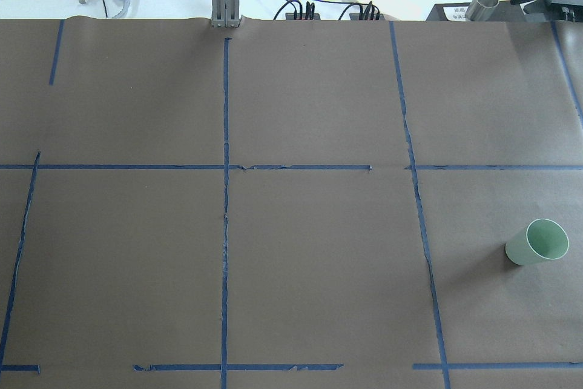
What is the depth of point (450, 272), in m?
0.820
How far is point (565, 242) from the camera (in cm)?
76.8
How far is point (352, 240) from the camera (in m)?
0.847
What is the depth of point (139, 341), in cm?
77.0
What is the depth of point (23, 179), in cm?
88.8
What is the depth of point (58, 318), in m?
0.787
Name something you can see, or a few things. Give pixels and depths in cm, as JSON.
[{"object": "aluminium frame post", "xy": [224, 13], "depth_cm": 99.2}, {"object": "steel tumbler cup", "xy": [476, 11], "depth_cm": 107.9}, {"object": "green plastic cup", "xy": [542, 240], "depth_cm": 80.6}]
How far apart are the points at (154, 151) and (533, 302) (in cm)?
80.4
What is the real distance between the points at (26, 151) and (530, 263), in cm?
104.3
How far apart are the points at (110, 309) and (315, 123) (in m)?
0.579
